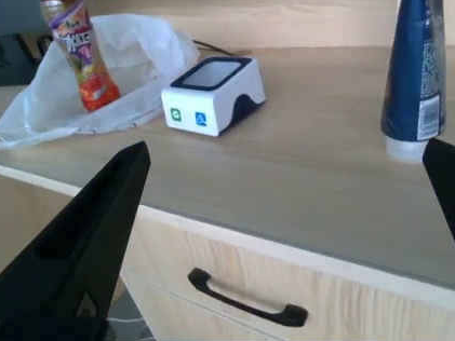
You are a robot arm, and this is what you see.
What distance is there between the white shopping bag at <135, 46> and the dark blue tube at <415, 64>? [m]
0.573 meters.
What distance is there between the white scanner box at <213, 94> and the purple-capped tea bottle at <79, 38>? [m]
0.282 meters.
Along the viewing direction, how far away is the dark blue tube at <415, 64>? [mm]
276 millimeters.
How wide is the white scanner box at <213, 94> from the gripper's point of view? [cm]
14.4 centimeters.
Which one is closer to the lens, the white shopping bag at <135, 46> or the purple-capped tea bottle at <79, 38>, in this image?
The purple-capped tea bottle.
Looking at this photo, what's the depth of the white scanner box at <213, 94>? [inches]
16.7 inches.
